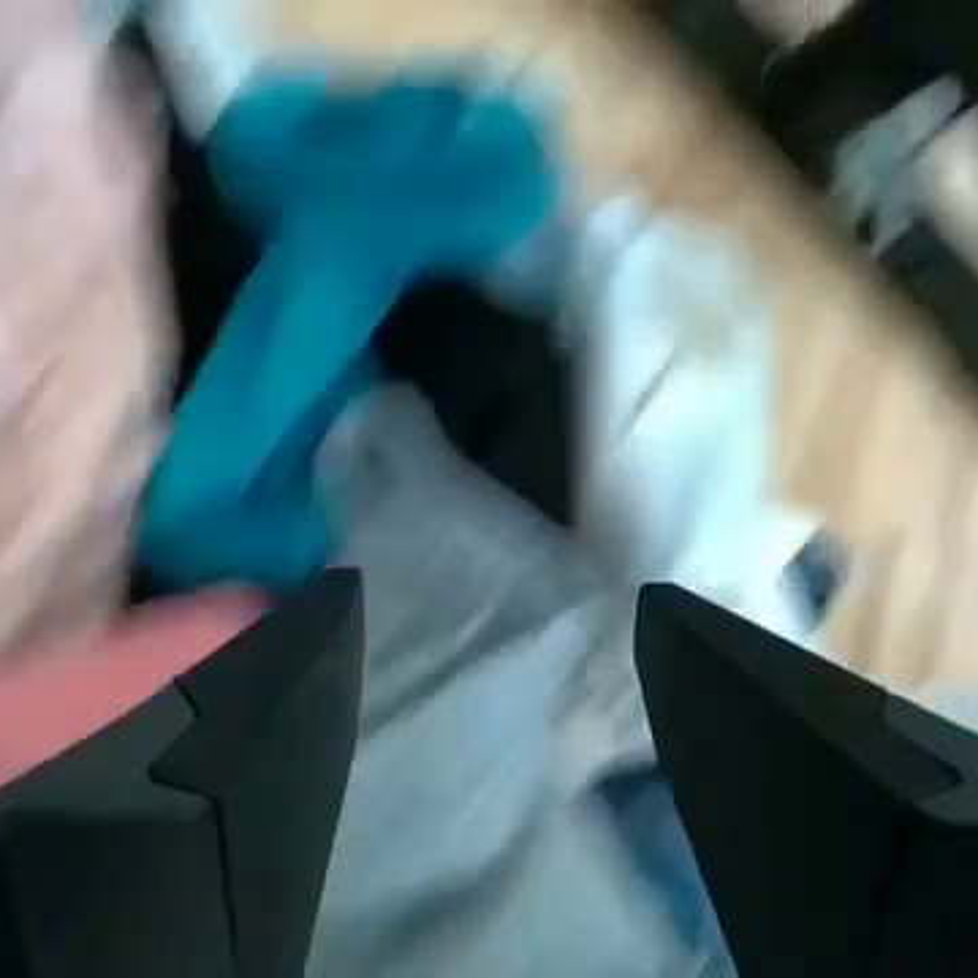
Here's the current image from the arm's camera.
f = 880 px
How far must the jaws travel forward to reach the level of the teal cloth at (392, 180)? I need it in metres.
Along the gripper's pointing direction, the teal cloth at (392, 180) lies ahead of the fingertips by 0.106 metres.
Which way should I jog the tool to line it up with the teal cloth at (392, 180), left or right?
The teal cloth at (392, 180) lies to the gripper's left.
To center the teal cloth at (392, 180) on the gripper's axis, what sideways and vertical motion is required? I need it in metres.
The alignment correction needed for the teal cloth at (392, 180) in the gripper's own frame is 0.013 metres left and 0.052 metres up.
